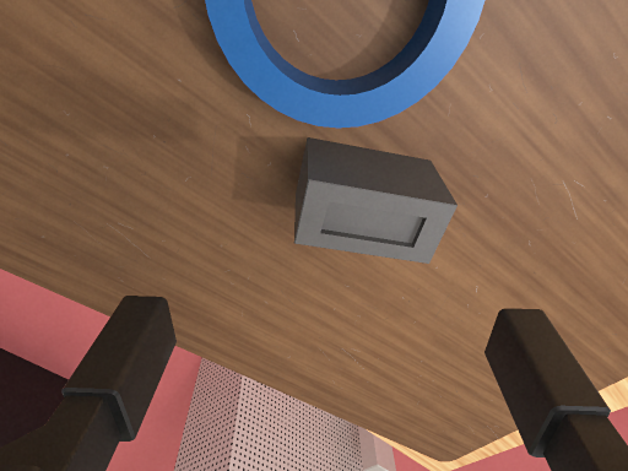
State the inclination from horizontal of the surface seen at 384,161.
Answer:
90°.
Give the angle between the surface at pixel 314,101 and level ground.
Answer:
0°.
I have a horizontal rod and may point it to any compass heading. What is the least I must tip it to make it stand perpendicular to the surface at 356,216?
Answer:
90°.
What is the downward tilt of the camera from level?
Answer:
54°.
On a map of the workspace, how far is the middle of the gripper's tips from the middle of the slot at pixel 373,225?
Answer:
4 centimetres.
